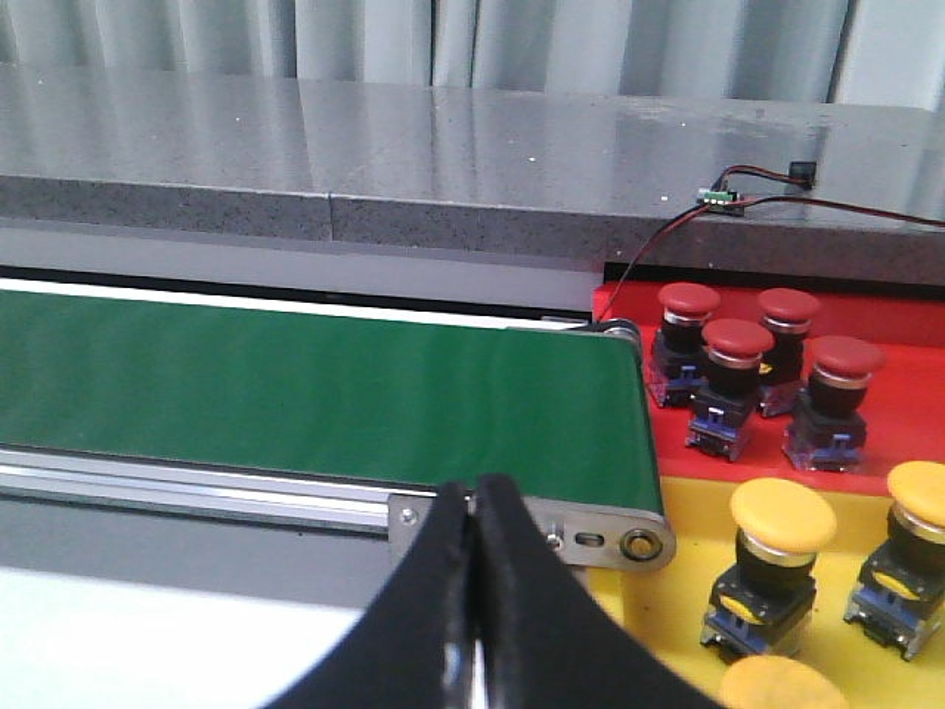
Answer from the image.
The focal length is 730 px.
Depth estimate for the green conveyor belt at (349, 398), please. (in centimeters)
It's about 35 centimeters away.
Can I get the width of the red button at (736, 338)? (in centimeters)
Best guess: 4 centimeters.
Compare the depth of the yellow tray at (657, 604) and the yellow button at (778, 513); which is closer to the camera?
Should be the yellow button.
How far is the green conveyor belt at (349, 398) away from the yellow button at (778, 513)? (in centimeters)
20 centimeters
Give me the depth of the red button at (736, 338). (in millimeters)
Depth: 401 millimeters.
